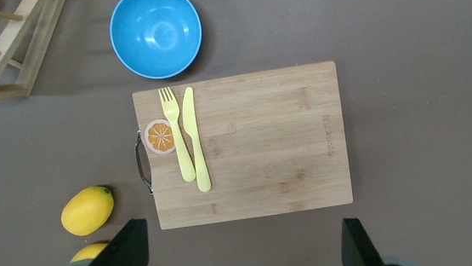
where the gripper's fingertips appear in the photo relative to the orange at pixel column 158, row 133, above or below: below
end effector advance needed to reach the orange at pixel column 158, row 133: 365 millimeters
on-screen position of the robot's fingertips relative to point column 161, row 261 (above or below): above
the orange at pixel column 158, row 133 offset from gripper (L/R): 164 millimeters left
